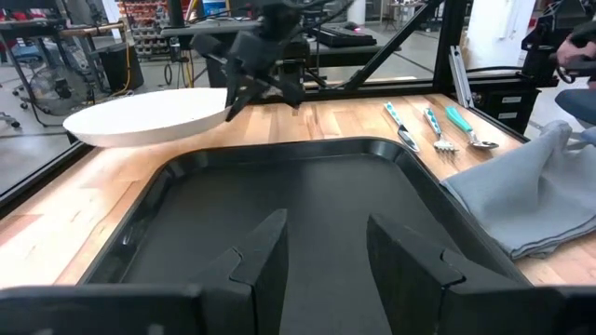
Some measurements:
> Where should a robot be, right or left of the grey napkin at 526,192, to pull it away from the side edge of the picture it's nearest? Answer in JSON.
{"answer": "left"}
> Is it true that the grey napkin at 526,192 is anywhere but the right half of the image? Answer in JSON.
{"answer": "no"}
